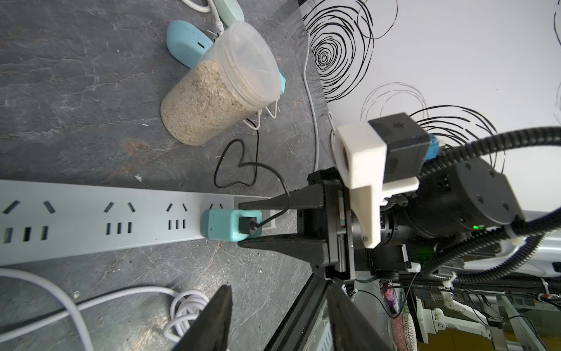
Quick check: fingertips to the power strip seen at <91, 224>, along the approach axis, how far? 1.7in
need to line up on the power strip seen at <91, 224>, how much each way 5.0in to the left, then 0.1in up
